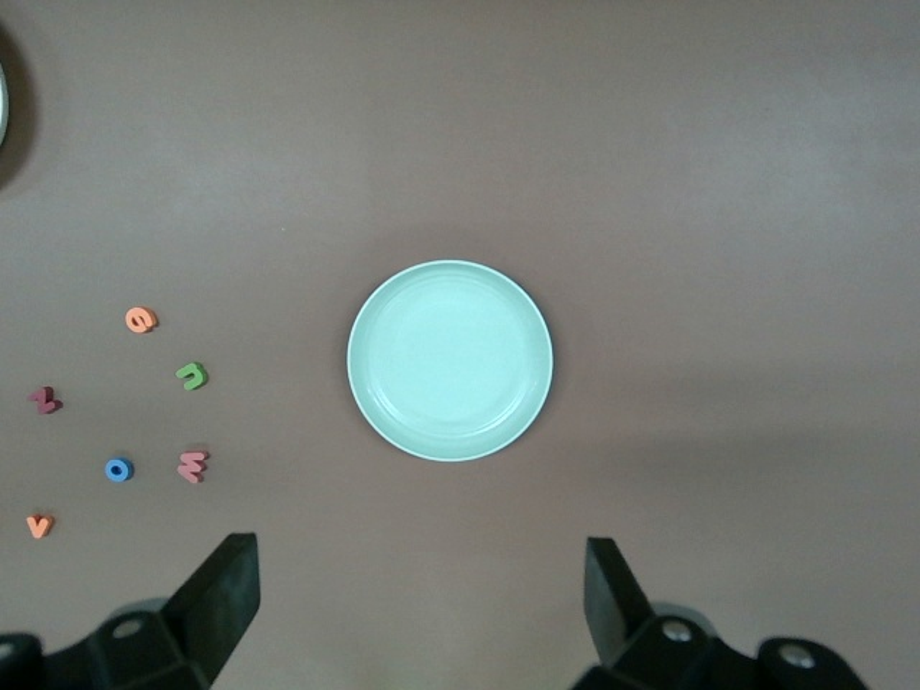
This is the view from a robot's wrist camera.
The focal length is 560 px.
Tell me how wide the green plate is.
approximately 200 millimeters
what is distance of the green plate to the camera
approximately 558 millimeters
